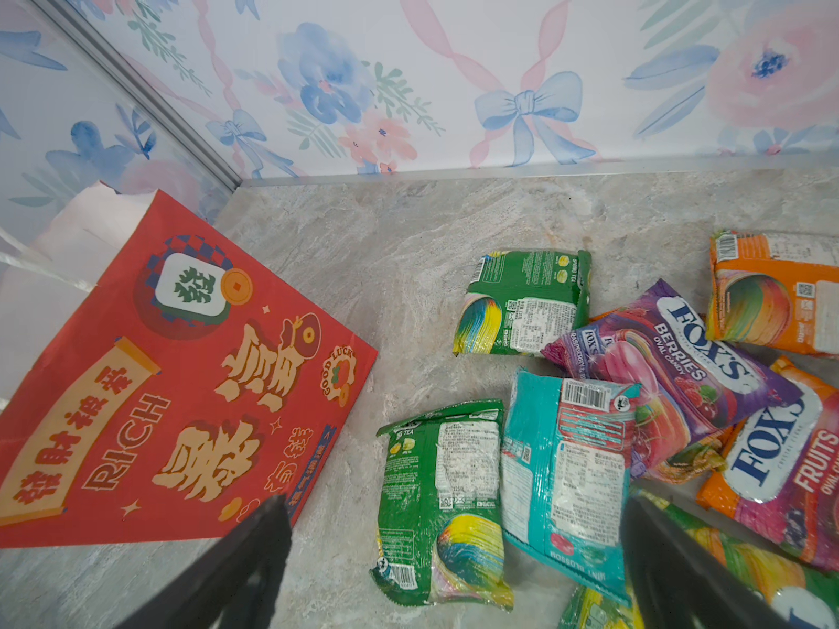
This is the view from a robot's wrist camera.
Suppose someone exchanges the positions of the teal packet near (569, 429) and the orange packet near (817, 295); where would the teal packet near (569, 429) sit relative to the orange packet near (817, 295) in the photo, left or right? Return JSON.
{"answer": "right"}
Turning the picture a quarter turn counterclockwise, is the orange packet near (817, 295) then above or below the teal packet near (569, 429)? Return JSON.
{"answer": "above"}
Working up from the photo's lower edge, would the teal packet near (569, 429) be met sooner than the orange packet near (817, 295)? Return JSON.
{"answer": "yes"}
